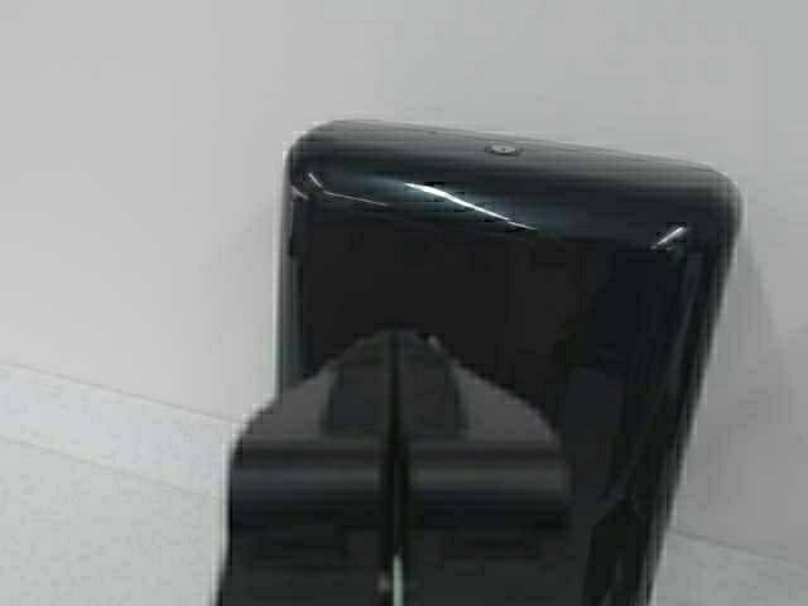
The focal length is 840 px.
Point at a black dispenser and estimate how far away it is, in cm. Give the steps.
Position in the image: (506, 278)
Edge pixels: (277, 357), (693, 419)
Apparent size = √((693 - 277)² + (419 - 357)²) = 421 px
Real size ≈ 29.3 cm
Depth = focal length · real size / apparent size = 840 · 29.3 / 421 = 58.5 cm
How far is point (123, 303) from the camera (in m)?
0.846
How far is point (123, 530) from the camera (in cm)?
81.9
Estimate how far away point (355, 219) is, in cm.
55.8
